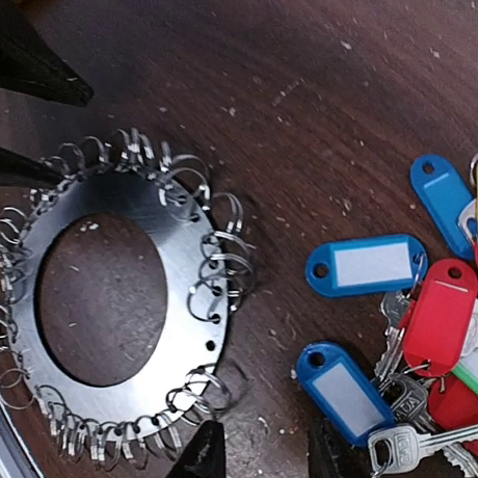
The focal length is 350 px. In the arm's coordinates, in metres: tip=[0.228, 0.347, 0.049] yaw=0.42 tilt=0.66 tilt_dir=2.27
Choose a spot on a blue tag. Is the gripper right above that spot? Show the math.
Blue tag: pixel (346, 397)
Going straight down, the gripper lands at: (287, 405)
Gap right in the image ≈ 0.024 m
Gap up in the image ≈ 0.005 m
Image right, in the arm's axes = (cos(yaw), sin(yaw)) = (cos(0.42), sin(0.42)) = (0.913, 0.408)
Image up, in the arm's axes = (-sin(yaw), cos(yaw)) = (-0.408, 0.913)
Move = gap right × image right + gap up × image up = 0.024 × (0.913, 0.408) + 0.005 × (-0.408, 0.913) = (0.020, 0.014) m
Goal = tip + move = (0.228, 0.347) + (0.020, 0.014) = (0.248, 0.361) m
Distance to move = √(0.020² + 0.014²) = 0.024 m
Lined up (within 0.02 m)? 0.024 ≥ 0.02, so no
